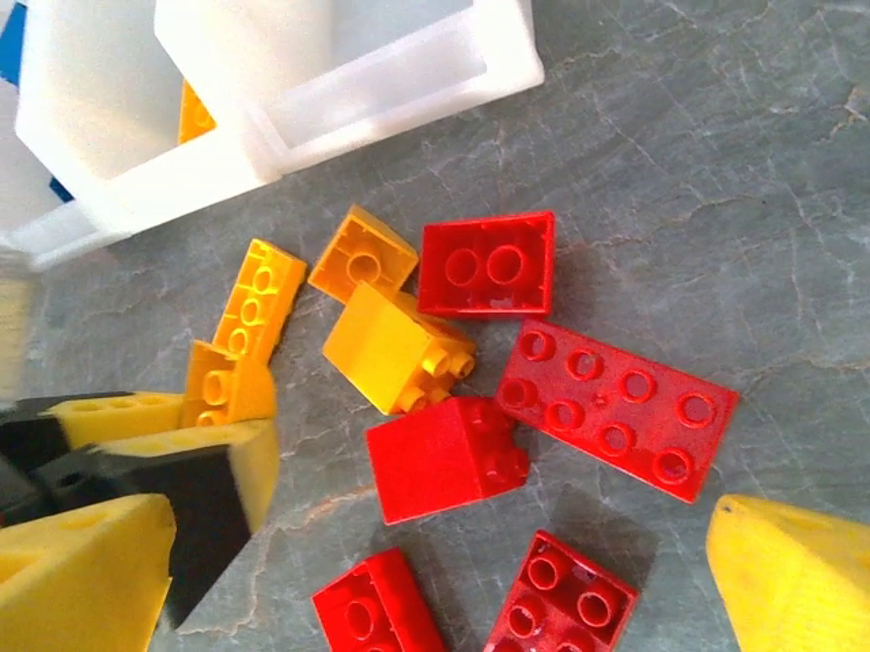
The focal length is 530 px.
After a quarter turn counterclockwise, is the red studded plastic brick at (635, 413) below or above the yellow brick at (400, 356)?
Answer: above
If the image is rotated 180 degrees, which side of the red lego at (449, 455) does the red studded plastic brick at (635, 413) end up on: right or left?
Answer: left
